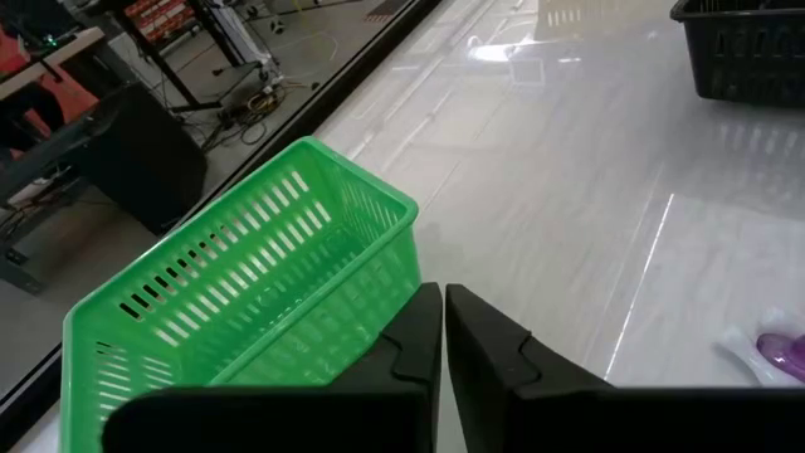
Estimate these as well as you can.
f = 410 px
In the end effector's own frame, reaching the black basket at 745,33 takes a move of 137 mm to the right, 76 mm up and 98 mm forward.
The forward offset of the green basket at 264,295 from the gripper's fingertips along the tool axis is 117 mm.
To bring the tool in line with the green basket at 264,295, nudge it left.
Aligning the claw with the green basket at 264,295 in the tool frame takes 94 mm to the left and 63 mm down.
